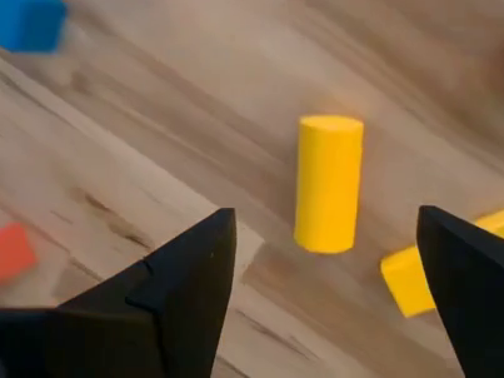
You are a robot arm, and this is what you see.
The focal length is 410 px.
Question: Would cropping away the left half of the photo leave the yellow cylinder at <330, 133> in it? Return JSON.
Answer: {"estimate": "yes"}

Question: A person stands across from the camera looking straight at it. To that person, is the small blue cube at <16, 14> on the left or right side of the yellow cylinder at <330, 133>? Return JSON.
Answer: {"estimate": "right"}

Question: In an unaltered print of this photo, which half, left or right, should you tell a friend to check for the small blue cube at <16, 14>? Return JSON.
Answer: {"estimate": "left"}

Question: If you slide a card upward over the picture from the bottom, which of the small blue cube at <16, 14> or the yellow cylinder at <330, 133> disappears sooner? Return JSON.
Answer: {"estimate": "the yellow cylinder"}

